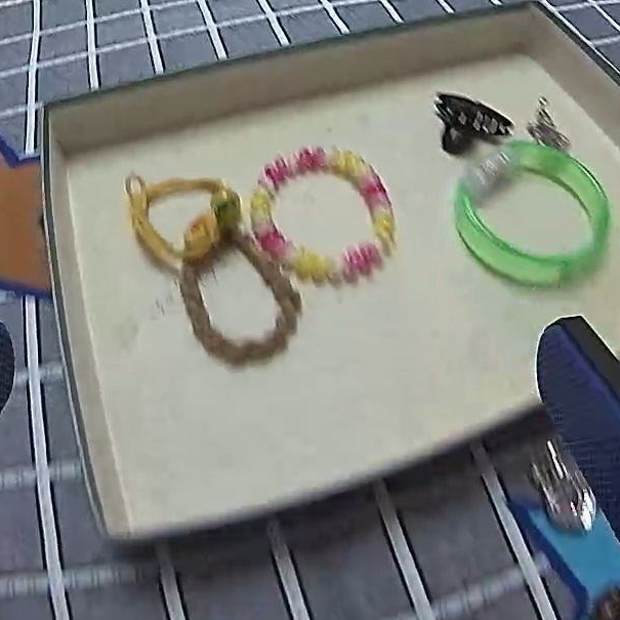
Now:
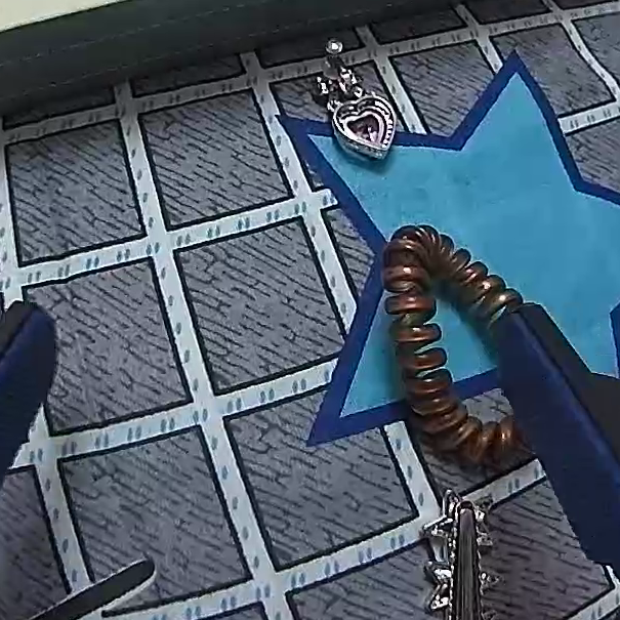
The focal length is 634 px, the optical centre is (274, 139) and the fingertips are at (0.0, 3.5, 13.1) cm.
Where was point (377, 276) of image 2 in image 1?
[581, 618]
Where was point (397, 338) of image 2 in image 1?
out of view
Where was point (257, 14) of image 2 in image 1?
[493, 431]
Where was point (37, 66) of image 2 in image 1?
[314, 493]
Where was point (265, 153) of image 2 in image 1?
[497, 533]
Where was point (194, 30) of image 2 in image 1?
[440, 449]
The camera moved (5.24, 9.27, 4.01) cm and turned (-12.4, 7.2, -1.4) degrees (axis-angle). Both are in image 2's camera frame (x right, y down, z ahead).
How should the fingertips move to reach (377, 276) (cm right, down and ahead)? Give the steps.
Same point in image 1: (581, 618)
Lens distortion: too large to triangulate
Depth by eye: about 15.5 cm
Right of the camera = (x - centre x) * depth / focal length = (377 - 274) * 15.5 / 634 = 2.5 cm
Down from the camera = (y - centre y) * depth / focal length = (276 - 139) * 15.5 / 634 = 3.3 cm
From the fingertips = (right, down, depth) - fingertips = (2.5, 3.3, 15.5) - (0.0, 3.5, 13.1) = (2.5, -0.2, 2.4) cm
Between the fingers? no
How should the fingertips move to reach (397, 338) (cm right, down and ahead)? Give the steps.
Same point in image 1: out of view, so can't triangulate
Depth by eye: about 13.0 cm
Right of the camera: about 2.6 cm
Down from the camera: about 4.3 cm
From the fingertips = (right, down, depth) - fingertips = (2.6, 4.3, 13.0) - (0.0, 3.5, 13.1) = (2.6, 0.8, -0.1) cm
Between the fingers? maybe
